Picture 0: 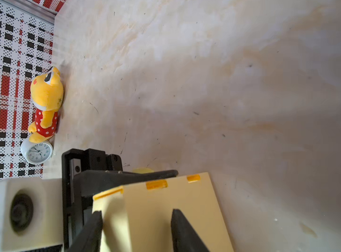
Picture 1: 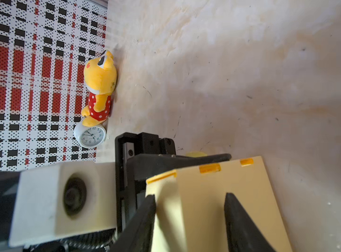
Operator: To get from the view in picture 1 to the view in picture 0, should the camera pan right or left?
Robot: Right
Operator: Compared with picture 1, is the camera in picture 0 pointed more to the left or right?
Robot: Right
